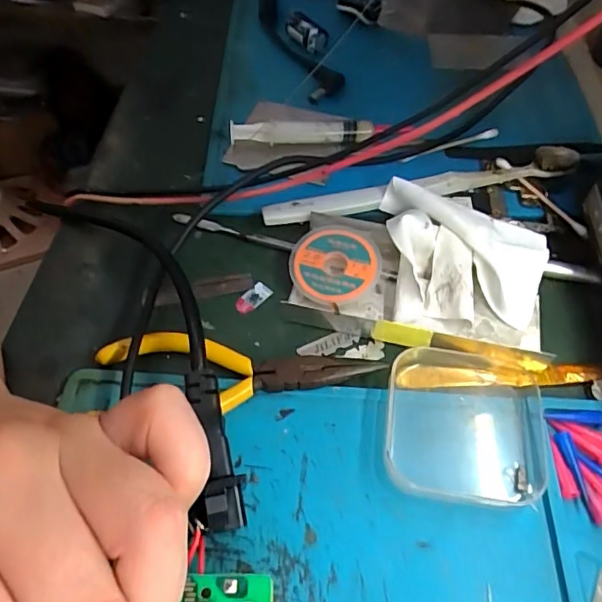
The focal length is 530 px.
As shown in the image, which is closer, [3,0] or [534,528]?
[534,528]

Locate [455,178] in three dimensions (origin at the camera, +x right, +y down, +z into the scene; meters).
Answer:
(0.088, -0.070, 0.301)

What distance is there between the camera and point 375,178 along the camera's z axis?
325mm

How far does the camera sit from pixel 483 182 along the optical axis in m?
0.307

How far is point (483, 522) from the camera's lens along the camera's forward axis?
0.208 metres

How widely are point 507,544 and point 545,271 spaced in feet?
0.445

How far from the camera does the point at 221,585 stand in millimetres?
174

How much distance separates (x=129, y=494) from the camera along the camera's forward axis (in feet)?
0.437

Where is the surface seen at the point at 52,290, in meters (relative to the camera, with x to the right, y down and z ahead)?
(-0.130, -0.006, 0.277)

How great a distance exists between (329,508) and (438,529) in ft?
0.142

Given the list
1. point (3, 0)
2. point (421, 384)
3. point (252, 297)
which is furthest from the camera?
point (3, 0)

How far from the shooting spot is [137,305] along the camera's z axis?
0.269 metres

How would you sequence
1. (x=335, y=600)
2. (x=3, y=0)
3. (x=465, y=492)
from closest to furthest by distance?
(x=335, y=600), (x=465, y=492), (x=3, y=0)

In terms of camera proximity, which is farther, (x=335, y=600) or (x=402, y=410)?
(x=402, y=410)

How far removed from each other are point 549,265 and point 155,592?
23.4 centimetres

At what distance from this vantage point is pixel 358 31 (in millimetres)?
410

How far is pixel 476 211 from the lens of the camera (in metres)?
0.286

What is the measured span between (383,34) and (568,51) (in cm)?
14.2

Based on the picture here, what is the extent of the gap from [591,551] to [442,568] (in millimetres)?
56

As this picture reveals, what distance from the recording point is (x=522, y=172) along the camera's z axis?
12.13 inches

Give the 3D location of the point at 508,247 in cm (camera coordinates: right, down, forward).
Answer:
(10.5, -2.7, 26.7)

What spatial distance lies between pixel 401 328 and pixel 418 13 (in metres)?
0.321

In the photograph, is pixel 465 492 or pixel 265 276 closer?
pixel 465 492
